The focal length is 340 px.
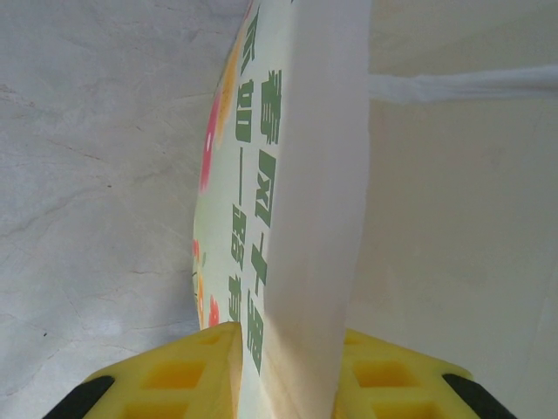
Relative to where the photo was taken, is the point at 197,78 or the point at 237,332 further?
the point at 197,78

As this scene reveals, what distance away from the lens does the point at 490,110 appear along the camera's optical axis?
297 mm

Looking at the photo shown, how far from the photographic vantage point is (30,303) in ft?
0.92

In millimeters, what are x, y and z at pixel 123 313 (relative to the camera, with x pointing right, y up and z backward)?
(-134, -92, -302)

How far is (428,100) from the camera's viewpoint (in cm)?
31.3

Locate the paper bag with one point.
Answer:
(318, 175)

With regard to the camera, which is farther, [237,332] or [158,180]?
[158,180]

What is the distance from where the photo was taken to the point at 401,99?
0.32 m

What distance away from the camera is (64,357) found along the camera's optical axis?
293 mm

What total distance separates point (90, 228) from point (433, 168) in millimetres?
306

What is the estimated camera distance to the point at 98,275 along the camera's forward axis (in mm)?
291

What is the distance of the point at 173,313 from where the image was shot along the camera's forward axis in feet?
1.03

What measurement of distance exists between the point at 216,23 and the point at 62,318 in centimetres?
28.2

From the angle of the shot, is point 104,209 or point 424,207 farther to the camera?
point 424,207

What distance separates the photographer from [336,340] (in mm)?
66

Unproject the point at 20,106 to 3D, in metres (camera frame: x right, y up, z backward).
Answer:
(-0.191, 0.078, -0.255)

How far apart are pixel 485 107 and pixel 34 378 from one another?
45.5cm
